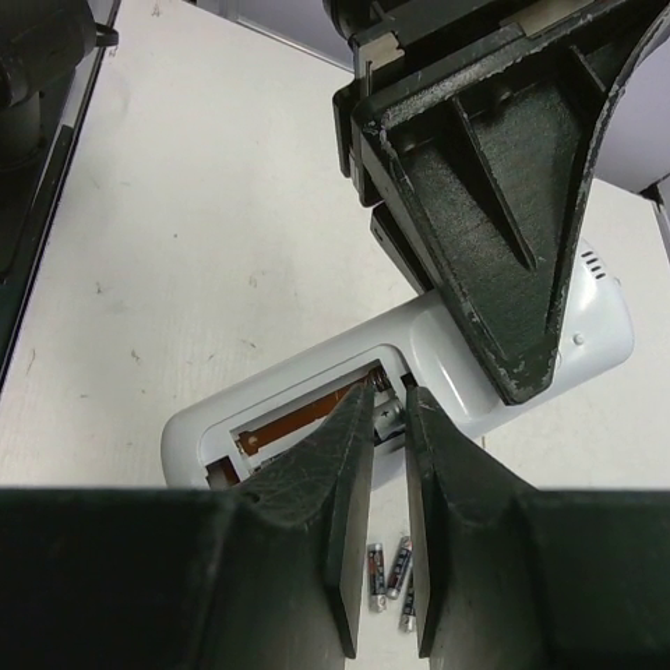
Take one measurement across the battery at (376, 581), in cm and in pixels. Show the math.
Actual size ~ 4.3 cm
Endpoints: (375, 543), (378, 611)
Apparent size = sqrt((378 - 375)**2 + (611 - 543)**2) = 68 px
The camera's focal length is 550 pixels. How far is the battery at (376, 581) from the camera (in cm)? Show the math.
Depth = focal length * actual size / apparent size = 550 * 4.3 / 68 = 34.8 cm
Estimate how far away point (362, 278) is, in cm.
47.8
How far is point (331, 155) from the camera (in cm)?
52.2
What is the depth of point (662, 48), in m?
0.643
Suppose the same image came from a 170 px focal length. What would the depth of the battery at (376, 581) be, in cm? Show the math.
Depth = focal length * actual size / apparent size = 170 * 4.3 / 68 = 10.8 cm
